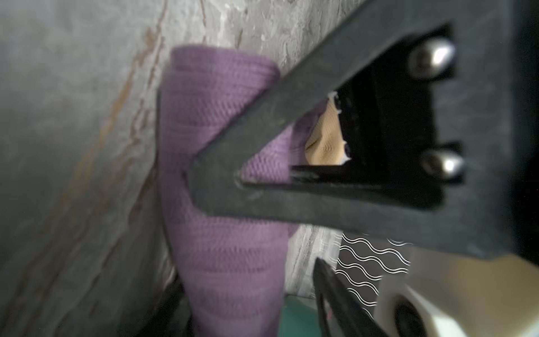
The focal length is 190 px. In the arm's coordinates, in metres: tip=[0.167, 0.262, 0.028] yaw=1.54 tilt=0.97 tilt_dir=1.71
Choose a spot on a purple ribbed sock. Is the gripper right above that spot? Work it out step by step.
Purple ribbed sock: at (229, 253)
Spot straight below the gripper: (223, 251)
Offset right in the image ≈ -0.026 m, after correcting for the viewing angle (in raw pixels, the point is right of the landing spot)
Offset up in the image ≈ 0.035 m
Image right, in the arm's axes = (cos(yaw), sin(yaw)) = (cos(1.54), sin(1.54)) = (0.031, 1.000)
Image up, in the arm's axes = (-sin(yaw), cos(yaw)) = (-1.000, 0.031)
Move = offset right · image right + offset up · image up = -0.026 · (0.031, 1.000) + 0.035 · (-1.000, 0.031) = (-0.036, -0.025) m
Goal = tip + move = (0.167, 0.262) + (-0.036, -0.025) = (0.131, 0.237) m
Length of the move = √((-0.036)² + (-0.025)²) = 0.044 m
Lined up (within 0.02 m)? 0.044 ≥ 0.02, so no
